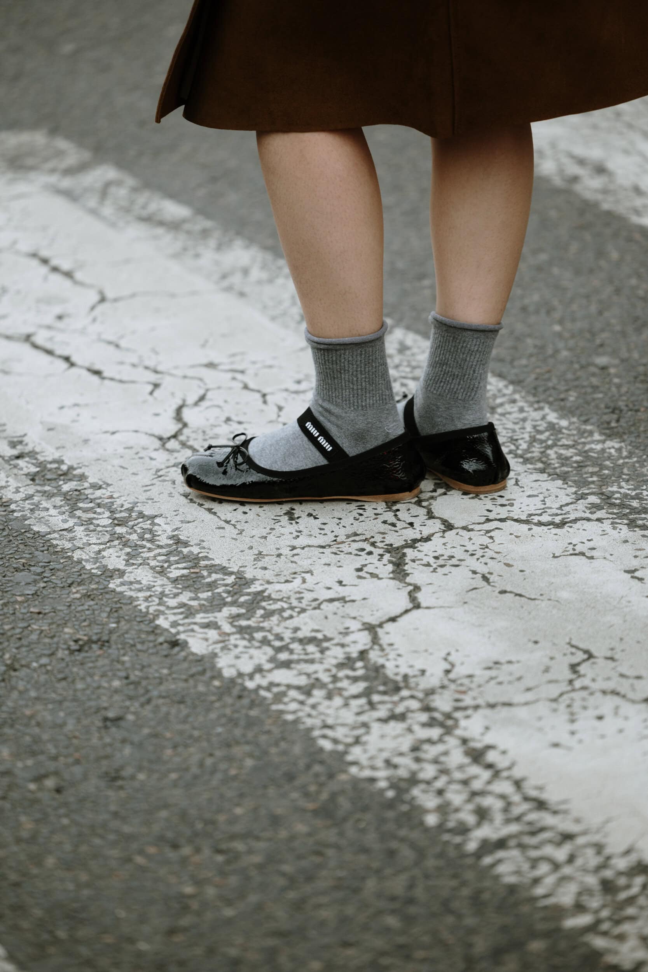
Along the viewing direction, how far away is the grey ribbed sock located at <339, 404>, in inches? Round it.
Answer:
About 61in.
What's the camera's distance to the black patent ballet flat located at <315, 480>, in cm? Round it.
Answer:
Somewhere near 156cm.
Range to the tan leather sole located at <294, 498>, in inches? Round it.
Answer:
Approximately 62in.
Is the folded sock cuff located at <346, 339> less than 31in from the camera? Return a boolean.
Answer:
False
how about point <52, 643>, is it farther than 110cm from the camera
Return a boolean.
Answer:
True
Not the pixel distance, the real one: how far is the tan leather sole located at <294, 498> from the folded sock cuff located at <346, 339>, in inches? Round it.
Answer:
I get 7in.
